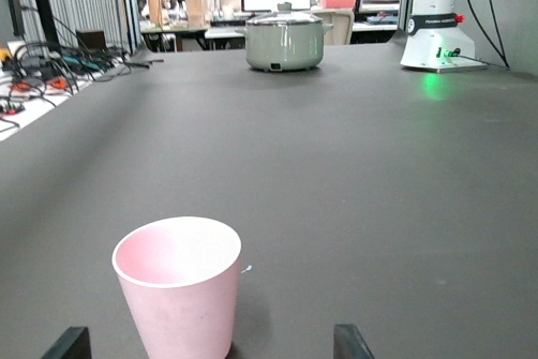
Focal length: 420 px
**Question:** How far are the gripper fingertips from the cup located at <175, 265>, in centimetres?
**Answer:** 12.9 centimeters.

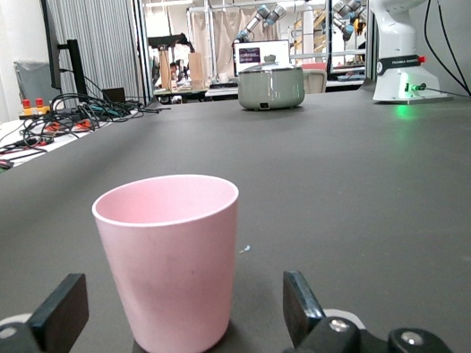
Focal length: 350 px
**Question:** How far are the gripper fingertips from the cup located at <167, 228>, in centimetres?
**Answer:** 3.9 centimeters.

